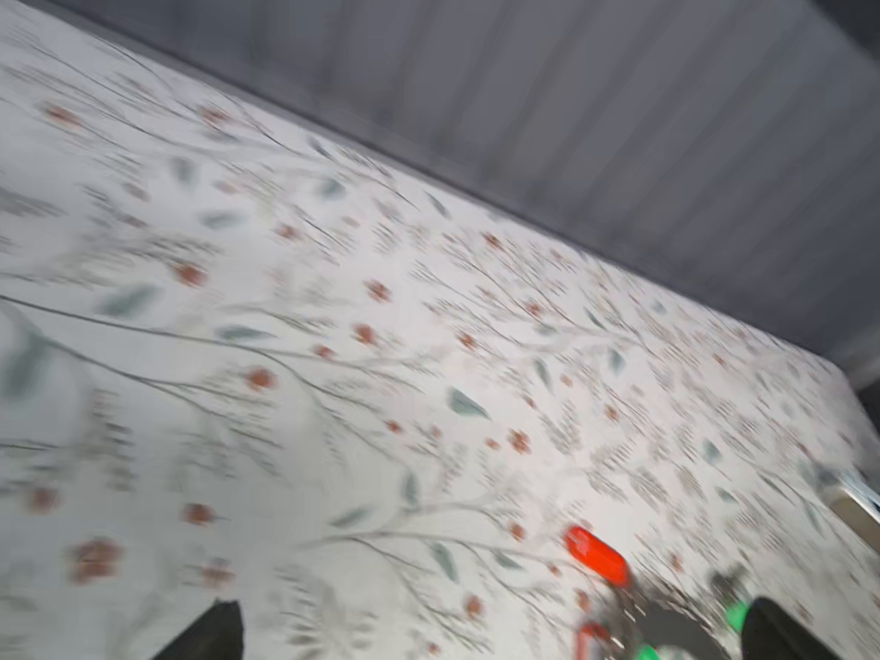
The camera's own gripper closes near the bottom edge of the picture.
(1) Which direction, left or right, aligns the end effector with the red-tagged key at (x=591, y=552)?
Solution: The answer is right.
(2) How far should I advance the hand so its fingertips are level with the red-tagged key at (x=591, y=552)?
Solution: Approximately 17.9 cm.
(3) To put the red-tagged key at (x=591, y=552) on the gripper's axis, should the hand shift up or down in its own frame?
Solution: Shift down.
